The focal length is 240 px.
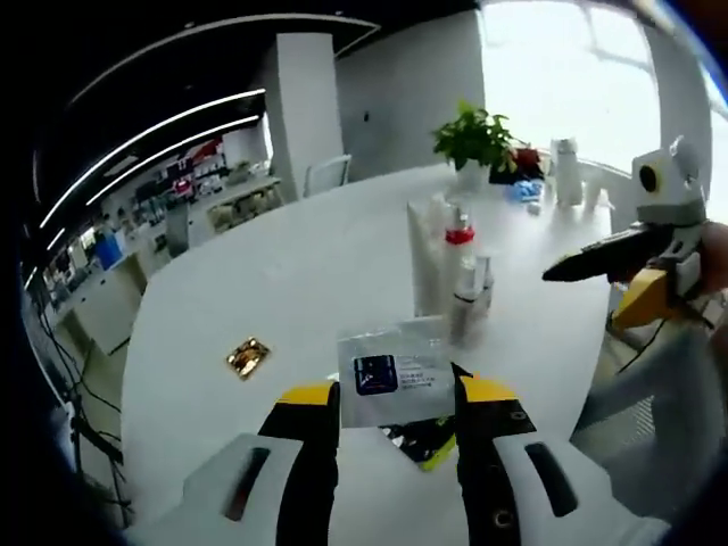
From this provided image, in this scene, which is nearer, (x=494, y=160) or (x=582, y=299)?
(x=582, y=299)

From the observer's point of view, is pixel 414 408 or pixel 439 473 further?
pixel 439 473

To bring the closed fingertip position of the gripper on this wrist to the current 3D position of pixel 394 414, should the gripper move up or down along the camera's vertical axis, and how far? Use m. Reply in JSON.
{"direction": "down", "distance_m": 0.018}

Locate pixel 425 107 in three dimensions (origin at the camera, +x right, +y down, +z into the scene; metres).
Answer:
(0.408, -1.894, 2.139)

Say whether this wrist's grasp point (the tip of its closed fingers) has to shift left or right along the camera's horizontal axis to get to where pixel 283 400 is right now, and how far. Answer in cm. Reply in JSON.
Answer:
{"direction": "left", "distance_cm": 4.2}

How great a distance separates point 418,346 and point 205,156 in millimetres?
6077

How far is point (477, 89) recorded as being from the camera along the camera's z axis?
168.2 centimetres

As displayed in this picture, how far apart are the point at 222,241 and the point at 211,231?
144.1 centimetres

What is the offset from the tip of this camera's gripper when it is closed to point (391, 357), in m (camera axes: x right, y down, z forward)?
(0.004, -0.007, 0.005)

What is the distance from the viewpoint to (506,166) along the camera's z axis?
0.86m

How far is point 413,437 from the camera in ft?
0.66

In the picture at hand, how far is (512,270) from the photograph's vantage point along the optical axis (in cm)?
42.0

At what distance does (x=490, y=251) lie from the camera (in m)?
0.48

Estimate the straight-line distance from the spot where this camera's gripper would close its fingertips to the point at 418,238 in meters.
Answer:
0.14

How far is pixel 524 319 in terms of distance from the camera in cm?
31.5

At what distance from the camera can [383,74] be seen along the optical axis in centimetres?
217.4

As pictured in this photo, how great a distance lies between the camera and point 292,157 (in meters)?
2.25

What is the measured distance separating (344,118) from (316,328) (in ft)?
11.77

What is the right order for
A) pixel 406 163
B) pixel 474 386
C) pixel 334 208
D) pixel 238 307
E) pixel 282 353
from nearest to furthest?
pixel 474 386 < pixel 282 353 < pixel 238 307 < pixel 334 208 < pixel 406 163

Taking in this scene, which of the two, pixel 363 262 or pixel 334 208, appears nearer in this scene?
pixel 363 262

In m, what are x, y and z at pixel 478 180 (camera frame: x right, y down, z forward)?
(0.364, -0.404, 0.876)

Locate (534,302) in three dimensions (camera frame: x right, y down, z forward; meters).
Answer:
(0.236, 0.036, 0.340)

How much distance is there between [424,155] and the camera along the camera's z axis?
251.0 centimetres

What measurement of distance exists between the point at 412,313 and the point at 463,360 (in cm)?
10.9

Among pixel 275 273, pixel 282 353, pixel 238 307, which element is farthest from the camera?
pixel 275 273

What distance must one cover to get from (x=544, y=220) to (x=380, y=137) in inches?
108.55

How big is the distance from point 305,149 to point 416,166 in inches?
52.15
